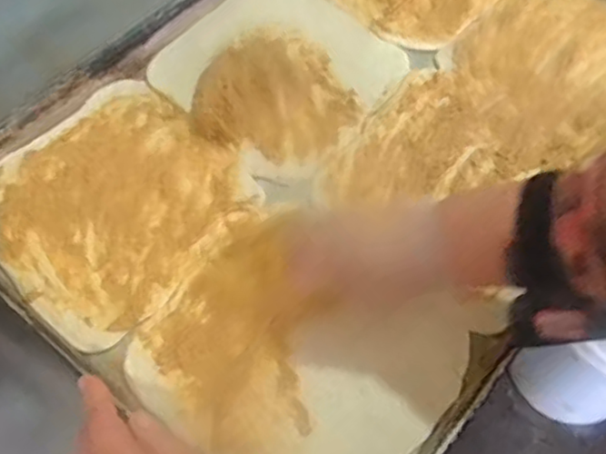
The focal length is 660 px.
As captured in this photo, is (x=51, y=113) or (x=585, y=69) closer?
(x=51, y=113)

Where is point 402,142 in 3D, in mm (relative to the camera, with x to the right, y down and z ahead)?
(84, -71, 550)

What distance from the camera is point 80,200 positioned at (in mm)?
515

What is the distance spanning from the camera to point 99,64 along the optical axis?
1.841 ft

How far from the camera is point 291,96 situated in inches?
22.25

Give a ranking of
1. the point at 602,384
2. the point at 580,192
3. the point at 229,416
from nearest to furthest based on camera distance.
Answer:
the point at 580,192 < the point at 229,416 < the point at 602,384

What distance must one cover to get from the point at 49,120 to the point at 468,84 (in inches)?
14.13

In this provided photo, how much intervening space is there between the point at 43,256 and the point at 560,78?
464mm

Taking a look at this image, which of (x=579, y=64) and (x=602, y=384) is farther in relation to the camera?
(x=602, y=384)

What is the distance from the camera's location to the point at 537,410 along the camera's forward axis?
1323 mm

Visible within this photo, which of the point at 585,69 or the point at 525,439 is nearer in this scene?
the point at 585,69

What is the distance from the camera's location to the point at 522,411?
1314 mm

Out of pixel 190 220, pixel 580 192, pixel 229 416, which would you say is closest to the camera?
pixel 580 192

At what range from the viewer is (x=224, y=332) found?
1.508ft

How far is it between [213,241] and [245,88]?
0.145 m

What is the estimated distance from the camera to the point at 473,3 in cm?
63.5

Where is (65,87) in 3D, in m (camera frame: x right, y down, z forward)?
(-0.193, -0.114, 0.546)

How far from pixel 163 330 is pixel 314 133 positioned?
20.2cm

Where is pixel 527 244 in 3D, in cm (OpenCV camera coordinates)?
(12.9, 1.0, 37.4)

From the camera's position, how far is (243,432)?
1.408ft

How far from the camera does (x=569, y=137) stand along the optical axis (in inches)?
22.30

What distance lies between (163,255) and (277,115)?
0.507 feet

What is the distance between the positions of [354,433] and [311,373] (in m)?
0.049
